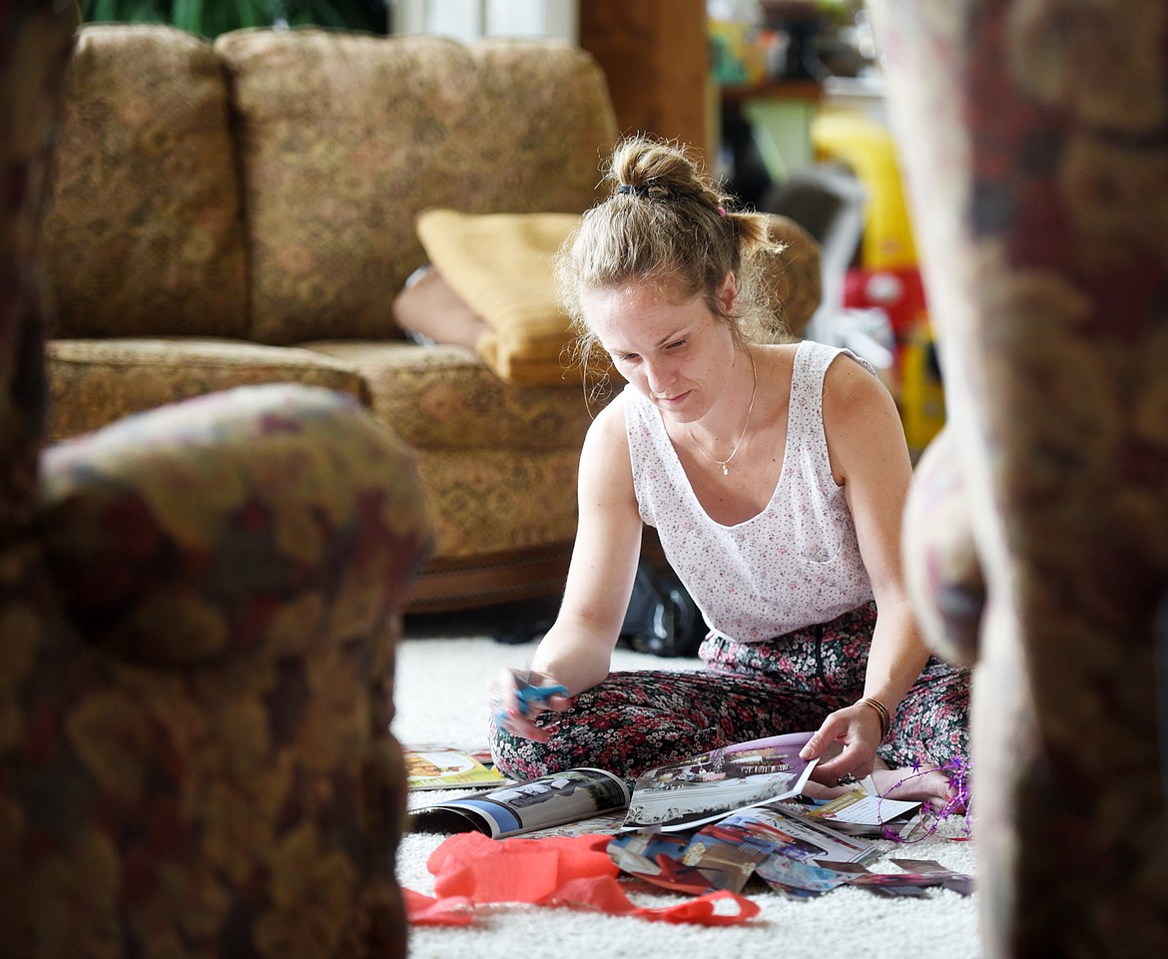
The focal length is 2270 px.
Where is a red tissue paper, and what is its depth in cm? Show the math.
Pixel: (548, 882)
Endpoints: (407, 889), (755, 906)
Apparent span = √((755 - 407)² + (906 - 889)²) = 348 px
Actual span ≈ 34.0 cm
Distance = focal length · actual span / apparent span = 2270 · 34.0 / 348 = 221.8 cm
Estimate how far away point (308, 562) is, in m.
1.79
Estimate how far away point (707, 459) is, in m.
2.62
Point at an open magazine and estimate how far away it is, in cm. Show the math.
Pixel: (647, 795)
Endpoints: (412, 823), (812, 767)
Apparent span = √((812 - 412)² + (823 - 767)²) = 404 px
Actual span ≈ 42.8 cm
Distance = focal length · actual span / apparent span = 2270 · 42.8 / 404 = 240.5 cm
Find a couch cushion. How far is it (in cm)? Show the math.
Pixel: (393, 159)
Endpoints: (250, 219), (600, 71)
Apparent span = √((600 - 250)² + (219 - 71)²) = 380 px
Actual span ≈ 62.2 cm
Distance = focal length · actual span / apparent span = 2270 · 62.2 / 380 = 371.6 cm
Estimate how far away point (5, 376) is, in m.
1.72
